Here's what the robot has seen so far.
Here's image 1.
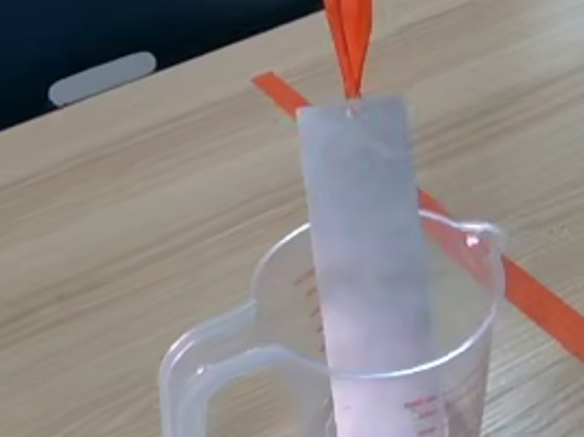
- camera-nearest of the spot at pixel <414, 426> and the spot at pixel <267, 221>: spot at pixel <414, 426>
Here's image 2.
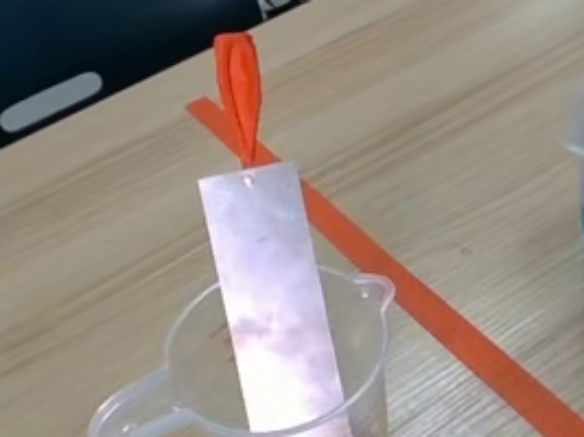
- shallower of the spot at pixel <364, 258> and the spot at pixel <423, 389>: spot at pixel <423, 389>
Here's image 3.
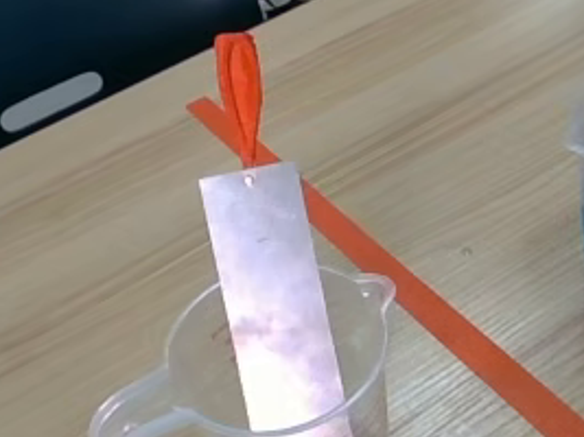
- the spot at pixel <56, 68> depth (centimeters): 82
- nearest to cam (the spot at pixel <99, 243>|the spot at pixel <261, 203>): spot at pixel <261, 203>
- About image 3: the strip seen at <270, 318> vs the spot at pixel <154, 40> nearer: strip seen at <270, 318>
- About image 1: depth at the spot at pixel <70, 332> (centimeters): 45
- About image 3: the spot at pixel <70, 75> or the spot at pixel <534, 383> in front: spot at pixel <534, 383>
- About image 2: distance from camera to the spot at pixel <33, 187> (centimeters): 62
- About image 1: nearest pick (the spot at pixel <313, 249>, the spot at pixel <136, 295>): spot at pixel <313, 249>
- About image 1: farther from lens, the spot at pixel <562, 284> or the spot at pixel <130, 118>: spot at pixel <130, 118>
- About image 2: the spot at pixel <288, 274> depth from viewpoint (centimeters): 38
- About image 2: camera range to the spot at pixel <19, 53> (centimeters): 81
